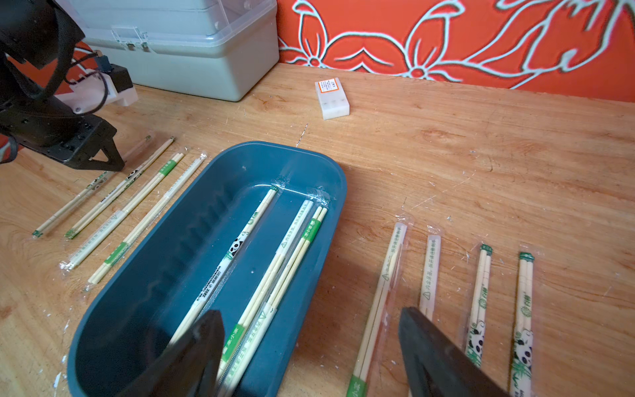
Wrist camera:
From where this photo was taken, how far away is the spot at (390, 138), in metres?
That's 0.350 metres.
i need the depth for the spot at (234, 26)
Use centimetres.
About 39.4 centimetres from the camera.
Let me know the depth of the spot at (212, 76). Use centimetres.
About 43.2 centimetres from the camera.
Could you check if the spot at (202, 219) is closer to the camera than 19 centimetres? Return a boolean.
false
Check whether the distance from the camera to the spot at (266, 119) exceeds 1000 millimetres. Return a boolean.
false
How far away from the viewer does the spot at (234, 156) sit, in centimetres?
Somewhere near 27.9 centimetres.
